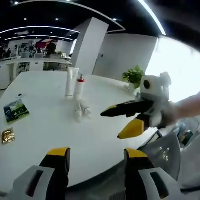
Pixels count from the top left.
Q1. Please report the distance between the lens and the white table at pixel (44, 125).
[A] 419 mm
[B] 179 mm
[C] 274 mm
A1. [C]

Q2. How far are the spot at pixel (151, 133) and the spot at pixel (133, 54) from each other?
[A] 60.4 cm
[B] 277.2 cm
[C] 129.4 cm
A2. [B]

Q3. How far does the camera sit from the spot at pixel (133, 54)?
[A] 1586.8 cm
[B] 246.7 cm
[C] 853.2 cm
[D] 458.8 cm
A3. [B]

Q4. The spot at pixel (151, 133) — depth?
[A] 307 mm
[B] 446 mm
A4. [B]

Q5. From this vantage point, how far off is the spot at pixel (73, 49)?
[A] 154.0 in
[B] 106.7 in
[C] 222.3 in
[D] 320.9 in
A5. [B]

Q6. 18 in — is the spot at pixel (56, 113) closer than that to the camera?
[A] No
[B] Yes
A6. [B]

